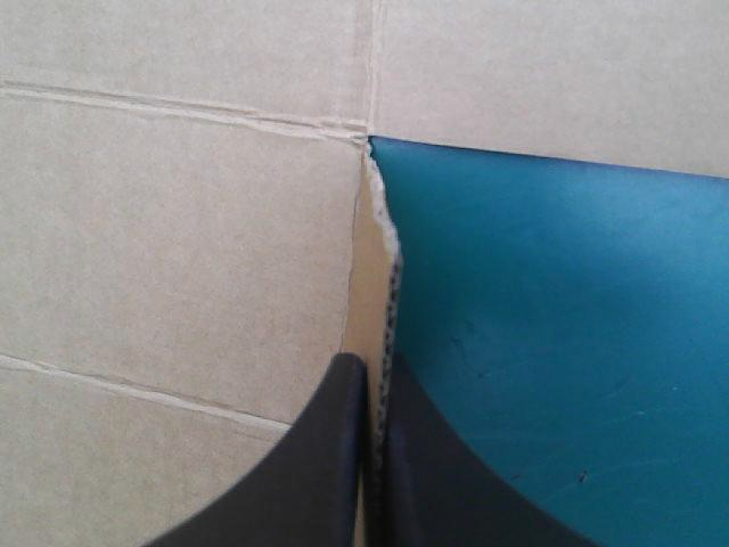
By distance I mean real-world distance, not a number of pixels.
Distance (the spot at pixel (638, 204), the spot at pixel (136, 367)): 0.17 m
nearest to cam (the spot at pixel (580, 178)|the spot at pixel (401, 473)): the spot at pixel (401, 473)
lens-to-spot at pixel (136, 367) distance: 0.20 m
